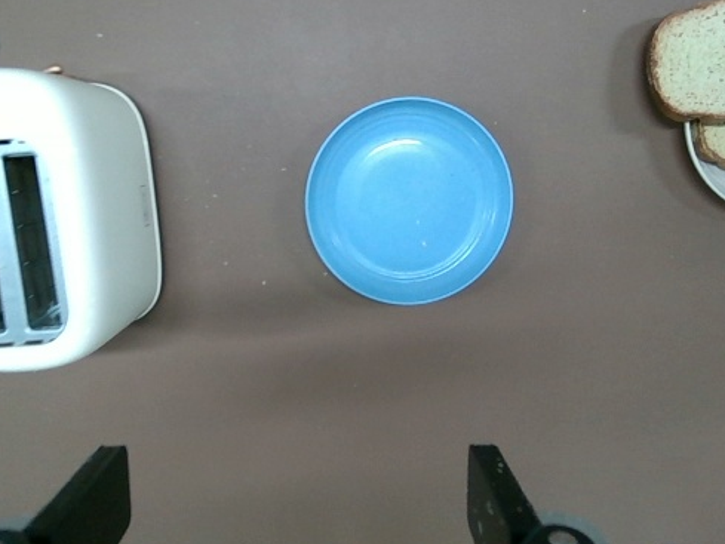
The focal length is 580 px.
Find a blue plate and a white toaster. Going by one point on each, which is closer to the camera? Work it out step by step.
Blue plate: pixel (409, 188), depth ≈ 56.3 cm
White toaster: pixel (27, 165), depth ≈ 42.5 cm
Comparison: 42.5 < 56.3
Closer to the camera: white toaster
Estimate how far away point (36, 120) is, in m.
0.398
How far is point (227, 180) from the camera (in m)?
0.566
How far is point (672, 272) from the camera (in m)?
0.584
